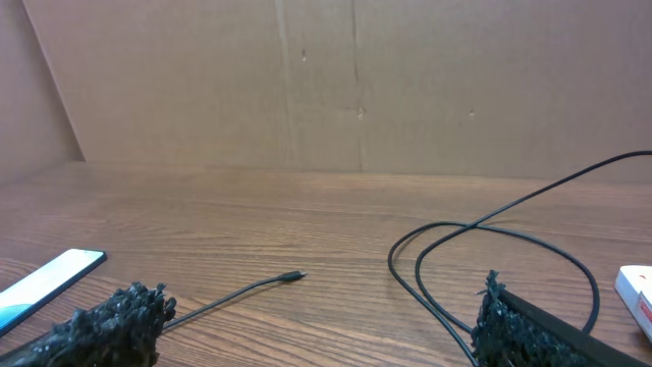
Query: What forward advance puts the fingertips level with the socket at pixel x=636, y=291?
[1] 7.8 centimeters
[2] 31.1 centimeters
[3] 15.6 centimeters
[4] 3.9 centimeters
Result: 3
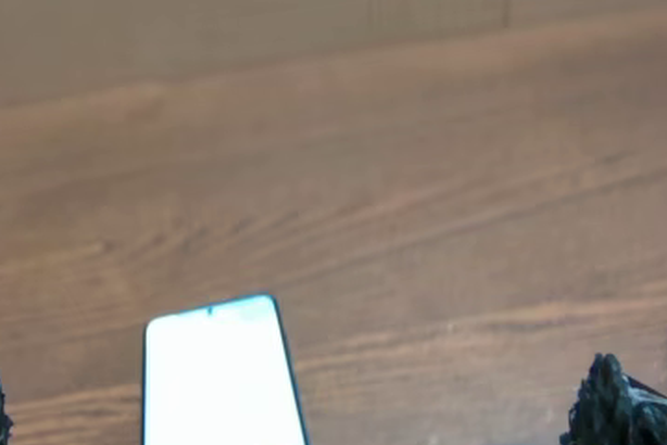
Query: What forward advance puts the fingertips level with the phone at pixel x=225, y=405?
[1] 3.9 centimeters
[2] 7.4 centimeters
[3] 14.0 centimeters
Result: 3
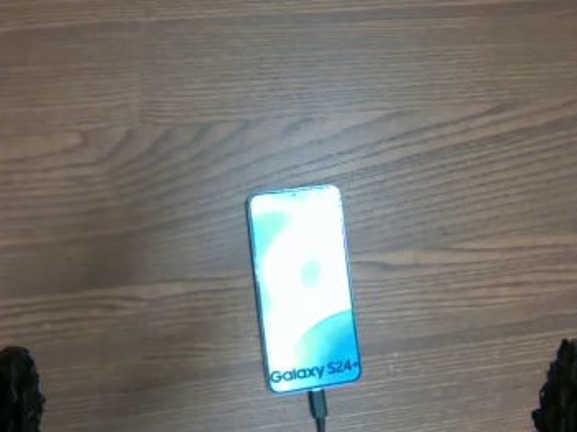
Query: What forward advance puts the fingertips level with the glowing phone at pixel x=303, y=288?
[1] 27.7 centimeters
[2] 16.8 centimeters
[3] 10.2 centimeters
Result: 1
